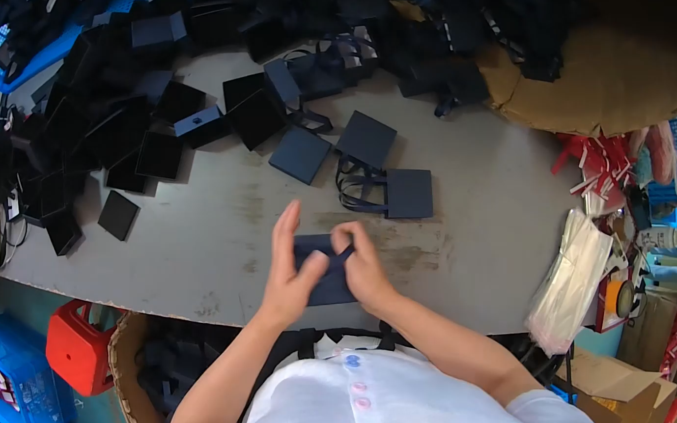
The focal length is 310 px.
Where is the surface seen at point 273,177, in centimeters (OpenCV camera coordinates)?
(-12.3, -6.5, 56.7)

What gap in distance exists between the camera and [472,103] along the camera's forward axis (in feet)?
2.04

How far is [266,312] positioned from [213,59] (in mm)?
544

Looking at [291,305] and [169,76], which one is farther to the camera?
[169,76]

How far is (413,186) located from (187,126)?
1.392 feet

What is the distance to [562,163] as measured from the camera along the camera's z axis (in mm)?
636

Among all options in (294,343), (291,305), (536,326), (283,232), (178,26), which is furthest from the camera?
(536,326)

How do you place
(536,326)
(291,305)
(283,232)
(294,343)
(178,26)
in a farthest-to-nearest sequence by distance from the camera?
(536,326), (178,26), (294,343), (283,232), (291,305)

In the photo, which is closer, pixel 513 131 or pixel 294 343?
pixel 294 343

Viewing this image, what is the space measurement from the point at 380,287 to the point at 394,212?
223 millimetres

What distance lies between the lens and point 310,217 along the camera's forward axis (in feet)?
1.88

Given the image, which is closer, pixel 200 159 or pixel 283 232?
pixel 283 232

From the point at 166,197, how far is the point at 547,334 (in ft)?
3.11

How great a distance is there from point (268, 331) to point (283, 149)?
1.102 ft

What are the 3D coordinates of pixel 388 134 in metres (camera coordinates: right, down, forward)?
(0.096, -0.148, 0.570)

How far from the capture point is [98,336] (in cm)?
74.6

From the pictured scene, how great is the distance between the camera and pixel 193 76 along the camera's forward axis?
565 mm

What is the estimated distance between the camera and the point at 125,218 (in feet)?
1.73

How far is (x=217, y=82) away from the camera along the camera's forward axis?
21.49 inches

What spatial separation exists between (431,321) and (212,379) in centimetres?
28.4

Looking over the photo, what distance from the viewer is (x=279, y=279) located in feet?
1.11

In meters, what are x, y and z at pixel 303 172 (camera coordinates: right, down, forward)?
(-0.064, -0.071, 0.555)

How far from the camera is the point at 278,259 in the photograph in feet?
1.16
